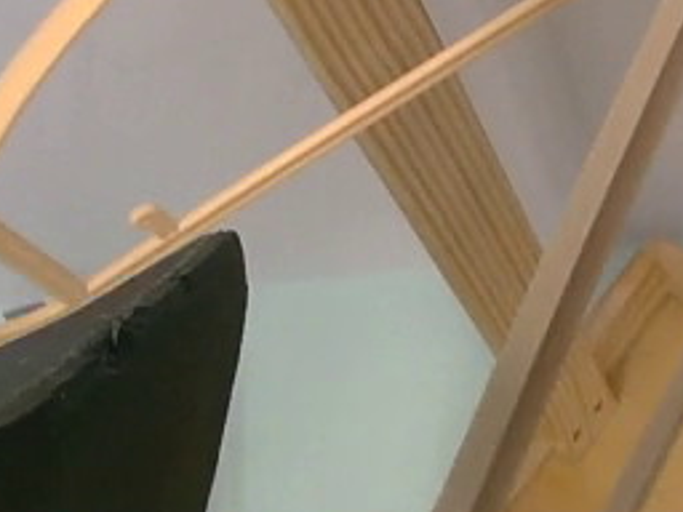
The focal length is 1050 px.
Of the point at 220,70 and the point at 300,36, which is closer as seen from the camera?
the point at 300,36

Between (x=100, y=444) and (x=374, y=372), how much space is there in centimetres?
65.5

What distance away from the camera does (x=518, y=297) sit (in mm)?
515

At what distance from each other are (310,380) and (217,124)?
0.689 feet

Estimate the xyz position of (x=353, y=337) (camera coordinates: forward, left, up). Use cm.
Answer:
(77.8, -1.1, -5.8)

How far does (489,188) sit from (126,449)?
0.36 meters

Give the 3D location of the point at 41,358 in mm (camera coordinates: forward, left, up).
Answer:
(104, 27, -9)

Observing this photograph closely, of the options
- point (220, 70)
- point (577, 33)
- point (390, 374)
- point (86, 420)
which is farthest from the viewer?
point (390, 374)

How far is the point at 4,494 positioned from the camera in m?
0.09

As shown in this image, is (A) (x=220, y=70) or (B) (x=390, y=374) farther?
(B) (x=390, y=374)

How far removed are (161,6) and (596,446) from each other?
36.7 cm

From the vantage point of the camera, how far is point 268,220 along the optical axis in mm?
753

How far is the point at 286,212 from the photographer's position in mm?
742

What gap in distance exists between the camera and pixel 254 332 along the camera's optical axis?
0.82 m

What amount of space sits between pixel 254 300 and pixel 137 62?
0.26m

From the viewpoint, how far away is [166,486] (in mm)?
124

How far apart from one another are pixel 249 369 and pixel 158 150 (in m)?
0.19

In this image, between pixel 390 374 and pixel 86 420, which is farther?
pixel 390 374

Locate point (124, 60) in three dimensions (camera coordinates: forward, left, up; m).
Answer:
(0.625, 0.125, 0.115)

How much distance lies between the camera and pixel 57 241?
32.46 inches

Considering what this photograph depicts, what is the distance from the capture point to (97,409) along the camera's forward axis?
103 millimetres

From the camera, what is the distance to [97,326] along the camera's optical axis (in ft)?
0.36

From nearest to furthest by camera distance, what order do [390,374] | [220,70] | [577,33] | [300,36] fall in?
[300,36], [577,33], [220,70], [390,374]
